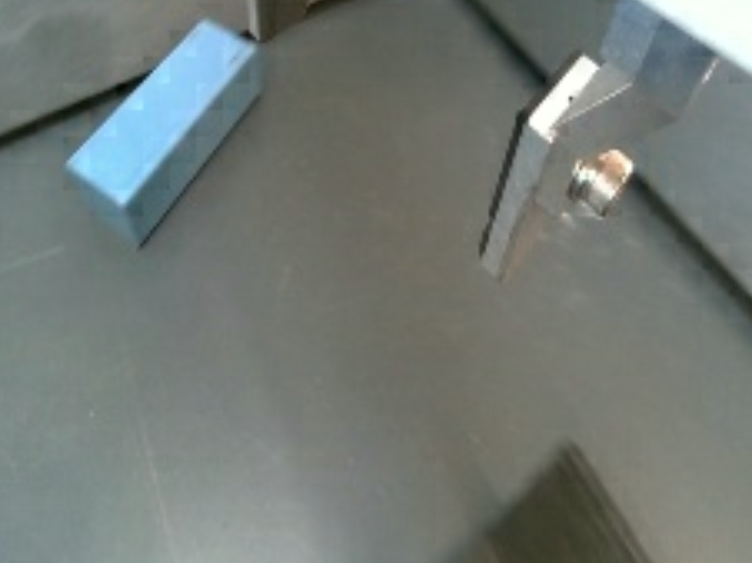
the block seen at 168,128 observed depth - 25.8 centimetres
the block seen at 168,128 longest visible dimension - 10.1 centimetres
